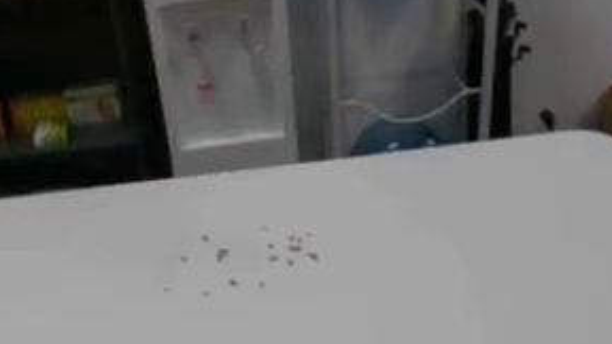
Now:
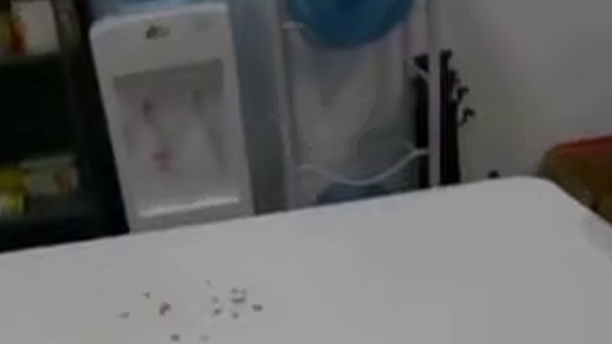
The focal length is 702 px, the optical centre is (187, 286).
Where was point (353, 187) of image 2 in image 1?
[400, 125]
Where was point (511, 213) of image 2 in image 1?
[564, 170]
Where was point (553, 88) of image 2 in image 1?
out of view
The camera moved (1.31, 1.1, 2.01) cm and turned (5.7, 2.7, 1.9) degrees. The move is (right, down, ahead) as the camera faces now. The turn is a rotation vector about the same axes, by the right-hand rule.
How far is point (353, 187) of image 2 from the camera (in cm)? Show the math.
Same point in image 1: (400, 125)
Lens distortion: small
With the camera's turn undone = (400, 125) rotated by (-5.7, -2.7, -1.9) degrees = (357, 192)
Shift in y = 192 − 187 = 5 px, too small to triangulate
Depth by eye ≈ 175.8 cm
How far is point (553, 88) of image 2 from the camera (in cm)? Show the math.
Same point in image 1: out of view, so can't triangulate
Depth by eye ≈ 192.5 cm
